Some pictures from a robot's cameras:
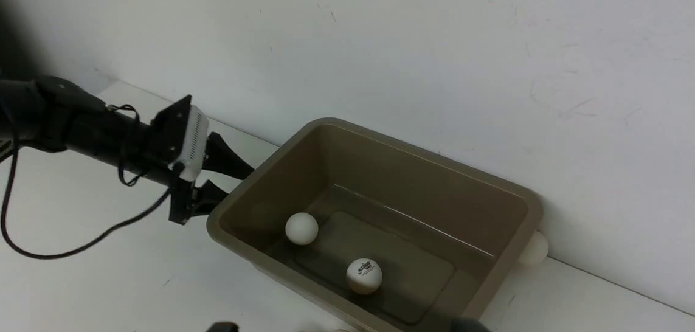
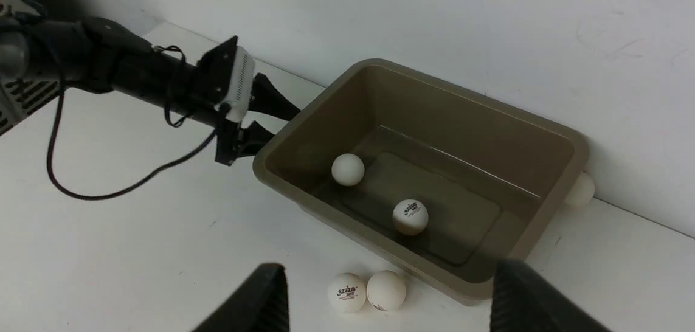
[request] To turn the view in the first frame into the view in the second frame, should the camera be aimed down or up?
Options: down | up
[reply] down
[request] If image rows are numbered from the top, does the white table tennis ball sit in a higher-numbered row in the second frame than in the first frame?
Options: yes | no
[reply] no
